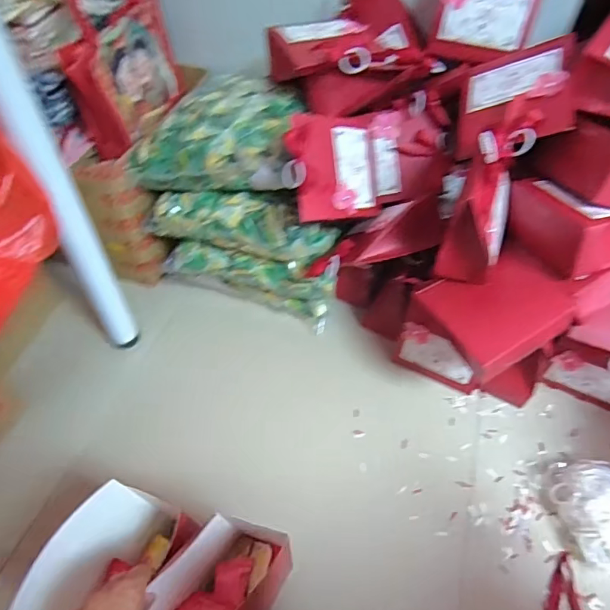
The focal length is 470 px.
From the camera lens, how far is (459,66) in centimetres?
73.9

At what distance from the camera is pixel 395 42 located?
790mm

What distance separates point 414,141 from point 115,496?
0.659 meters

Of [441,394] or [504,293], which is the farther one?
[441,394]

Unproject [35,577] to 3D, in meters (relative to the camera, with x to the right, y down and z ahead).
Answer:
(-0.263, 0.266, 0.455)

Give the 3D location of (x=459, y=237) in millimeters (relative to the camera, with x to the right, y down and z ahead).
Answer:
(207, -90, 622)

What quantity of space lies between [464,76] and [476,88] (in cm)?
3.2

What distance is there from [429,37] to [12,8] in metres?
0.677

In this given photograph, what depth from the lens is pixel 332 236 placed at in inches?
33.24

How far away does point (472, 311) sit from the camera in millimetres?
675

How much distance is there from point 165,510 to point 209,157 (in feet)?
1.664

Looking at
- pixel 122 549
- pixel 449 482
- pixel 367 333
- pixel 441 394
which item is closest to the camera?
pixel 122 549

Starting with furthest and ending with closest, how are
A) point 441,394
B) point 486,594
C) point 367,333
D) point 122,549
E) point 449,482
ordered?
point 367,333 → point 441,394 → point 449,482 → point 486,594 → point 122,549

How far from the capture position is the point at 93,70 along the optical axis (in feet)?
2.465

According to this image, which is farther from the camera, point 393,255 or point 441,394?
point 441,394

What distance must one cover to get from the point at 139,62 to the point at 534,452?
97.8 centimetres

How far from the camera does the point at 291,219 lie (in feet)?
2.386

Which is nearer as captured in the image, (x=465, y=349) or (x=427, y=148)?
(x=465, y=349)

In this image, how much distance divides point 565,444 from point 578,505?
0.397 feet

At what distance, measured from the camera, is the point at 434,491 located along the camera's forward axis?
709 mm

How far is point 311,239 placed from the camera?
0.765 m

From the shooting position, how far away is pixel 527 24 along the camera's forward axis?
2.370ft

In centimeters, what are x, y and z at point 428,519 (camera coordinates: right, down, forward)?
(18.2, 31.5, 68.3)
